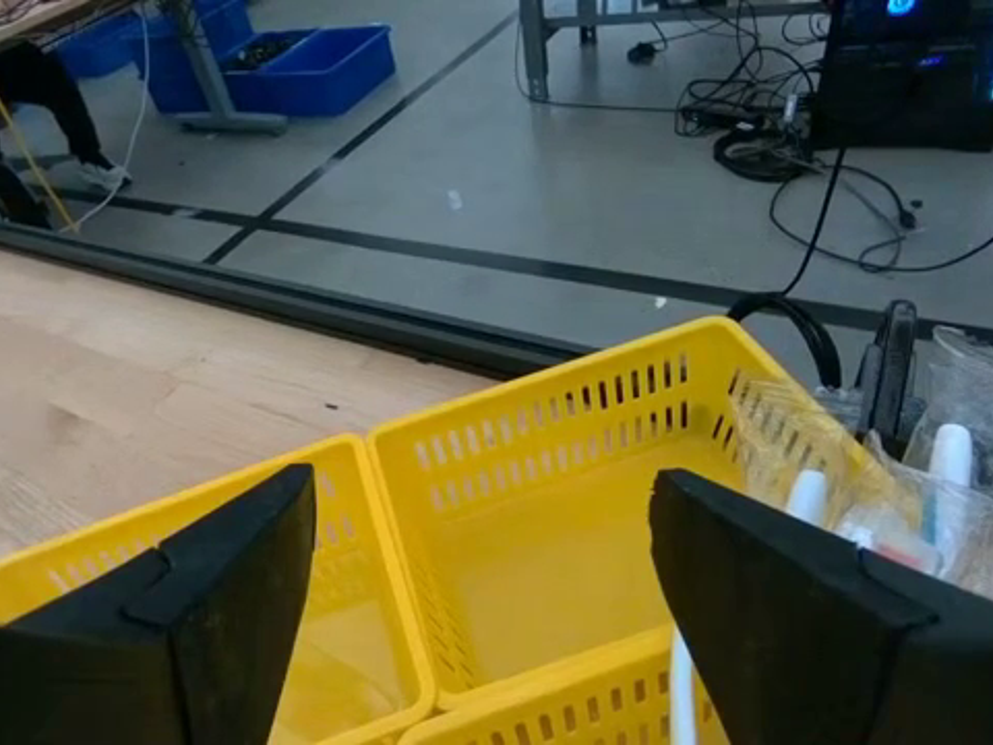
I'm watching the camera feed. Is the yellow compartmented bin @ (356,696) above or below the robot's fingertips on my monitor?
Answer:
below
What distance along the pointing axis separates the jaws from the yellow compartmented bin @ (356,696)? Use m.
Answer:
0.095 m
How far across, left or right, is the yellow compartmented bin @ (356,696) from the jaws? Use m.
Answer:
0.032 m left
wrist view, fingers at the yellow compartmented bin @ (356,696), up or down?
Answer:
down
